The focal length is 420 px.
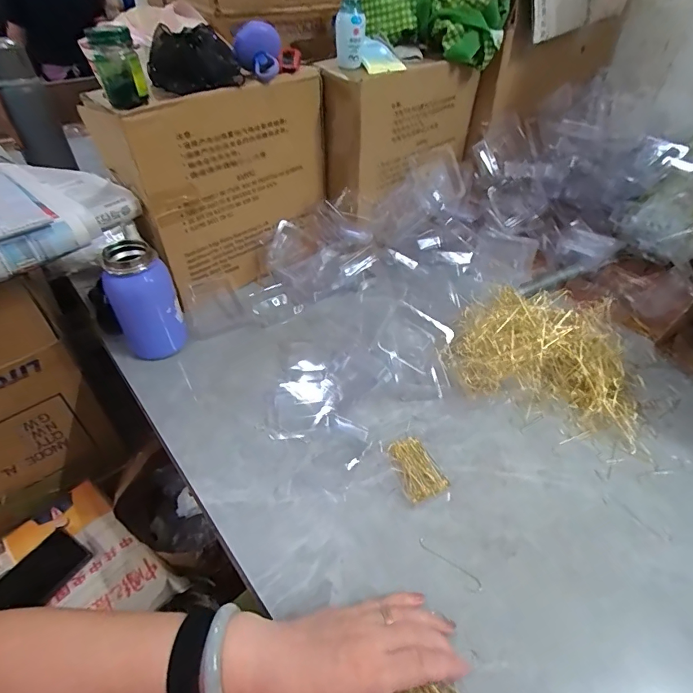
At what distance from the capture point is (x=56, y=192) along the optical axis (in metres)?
0.547

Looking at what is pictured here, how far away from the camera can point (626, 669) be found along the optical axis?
329 mm

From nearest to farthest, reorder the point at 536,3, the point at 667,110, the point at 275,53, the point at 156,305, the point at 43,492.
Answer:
the point at 156,305 → the point at 275,53 → the point at 536,3 → the point at 43,492 → the point at 667,110

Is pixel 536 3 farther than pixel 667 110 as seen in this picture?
No

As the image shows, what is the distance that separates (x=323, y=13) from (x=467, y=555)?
86.9cm

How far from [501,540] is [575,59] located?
886 millimetres

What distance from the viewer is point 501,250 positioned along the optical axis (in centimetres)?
68.4

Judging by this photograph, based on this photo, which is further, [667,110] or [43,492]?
[667,110]

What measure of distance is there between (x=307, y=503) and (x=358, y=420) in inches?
4.46

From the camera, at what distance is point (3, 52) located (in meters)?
0.707

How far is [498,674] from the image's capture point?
0.328 m

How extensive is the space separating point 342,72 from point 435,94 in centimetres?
15.7

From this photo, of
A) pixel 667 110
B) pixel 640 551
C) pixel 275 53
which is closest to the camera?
pixel 640 551

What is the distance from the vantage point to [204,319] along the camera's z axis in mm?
625

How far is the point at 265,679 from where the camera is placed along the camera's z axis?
28.5 centimetres

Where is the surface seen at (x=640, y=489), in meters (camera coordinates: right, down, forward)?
(0.309, 0.150, 0.445)

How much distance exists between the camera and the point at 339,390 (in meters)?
0.525

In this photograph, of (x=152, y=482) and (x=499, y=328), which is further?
(x=152, y=482)

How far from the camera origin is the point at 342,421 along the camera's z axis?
494mm

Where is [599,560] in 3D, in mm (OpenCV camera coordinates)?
(232, 197, 389)

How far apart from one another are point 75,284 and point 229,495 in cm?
47.3

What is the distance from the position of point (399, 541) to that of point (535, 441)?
199mm

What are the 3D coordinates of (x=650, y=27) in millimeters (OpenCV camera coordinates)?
(577, -604, 803)
